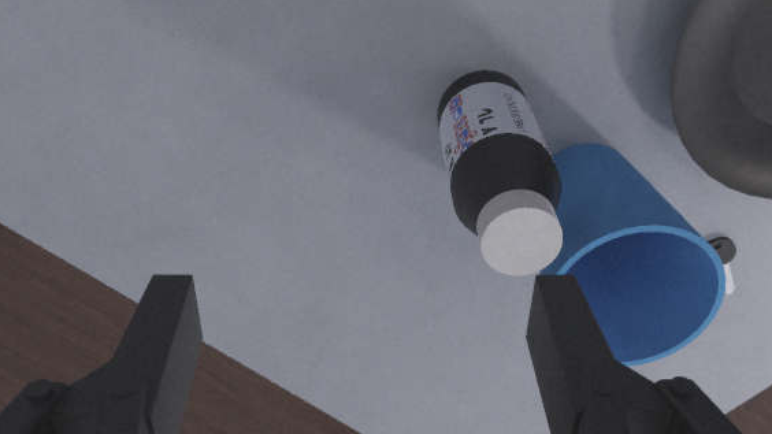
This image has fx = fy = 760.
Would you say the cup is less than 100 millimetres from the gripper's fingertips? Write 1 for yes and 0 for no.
0

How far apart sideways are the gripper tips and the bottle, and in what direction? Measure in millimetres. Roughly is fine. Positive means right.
50

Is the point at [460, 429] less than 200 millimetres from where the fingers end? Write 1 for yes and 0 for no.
0

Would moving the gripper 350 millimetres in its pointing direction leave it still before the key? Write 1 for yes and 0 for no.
0

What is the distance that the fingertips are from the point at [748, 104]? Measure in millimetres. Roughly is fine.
274

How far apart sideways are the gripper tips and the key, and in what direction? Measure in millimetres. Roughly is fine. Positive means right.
197

